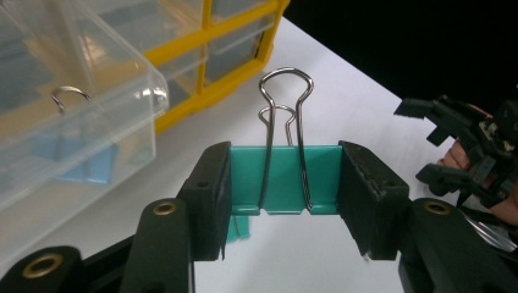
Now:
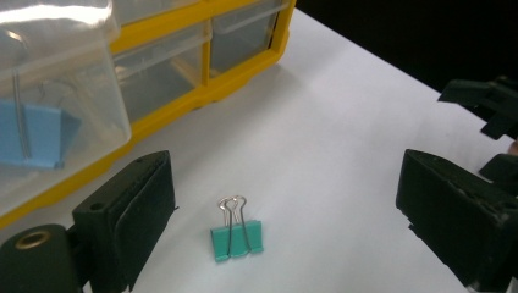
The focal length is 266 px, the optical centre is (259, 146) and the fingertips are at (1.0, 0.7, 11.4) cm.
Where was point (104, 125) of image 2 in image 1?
[138, 150]
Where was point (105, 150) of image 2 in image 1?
[137, 166]
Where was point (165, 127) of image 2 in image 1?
[164, 131]
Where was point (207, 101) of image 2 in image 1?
[200, 108]
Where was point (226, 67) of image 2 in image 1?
[218, 76]
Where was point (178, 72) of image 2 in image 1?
[178, 84]
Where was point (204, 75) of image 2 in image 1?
[199, 85]
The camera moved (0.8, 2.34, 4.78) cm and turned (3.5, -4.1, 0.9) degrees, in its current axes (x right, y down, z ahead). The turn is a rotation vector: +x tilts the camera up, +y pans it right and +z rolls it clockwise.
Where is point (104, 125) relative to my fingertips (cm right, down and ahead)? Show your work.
In image 1: (138, 150)
Lens distortion: small
Corrected for the turn = (138, 150) rotated by (-3.5, 4.1, -0.9) degrees = (160, 168)
Parallax in x = 160 - 104 = 56 px
Pixels from centre = 160 - 259 = -99 px
Depth = (focal length * move right - pixels from centre * move ahead) / parallax = (266 * 0.8 - (-99) * 4.78) / 56 = (212.8 - (-473.22)) / 56 = 686.02 / 56 = 12.3 cm
Right of the camera = (x - centre x) * depth / focal length = (104 - 259) * 12.3 / 266 = -7.2 cm
Down from the camera = (y - centre y) * depth / focal length = (125 - 146) * 12.3 / 266 = -1.0 cm
From the fingertips = (right, down, depth) - fingertips = (-7.2, -1.0, 12.3) - (1.0, 0.7, 11.4) = (-8.2, -1.7, 0.9) cm
Between the fingers? no
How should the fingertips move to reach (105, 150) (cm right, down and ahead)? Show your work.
In image 1: (137, 166)
Lens distortion: small
Corrected for the turn = (137, 166) rotated by (-3.5, 4.1, -0.9) degrees = (159, 183)
Parallax in x = 159 - 105 = 54 px
Pixels from centre = 159 - 259 = -100 px
Depth = (focal length * move right - pixels from centre * move ahead) / parallax = (266 * 0.8 - (-100) * 4.78) / 54 = (212.8 - (-478)) / 54 = 690.8 / 54 = 12.8 cm
Right of the camera = (x - centre x) * depth / focal length = (105 - 259) * 12.8 / 266 = -7.4 cm
Down from the camera = (y - centre y) * depth / focal length = (150 - 146) * 12.8 / 266 = 0.2 cm
From the fingertips = (right, down, depth) - fingertips = (-7.4, 0.2, 12.8) - (1.0, 0.7, 11.4) = (-8.4, -0.5, 1.4) cm
Between the fingers? no
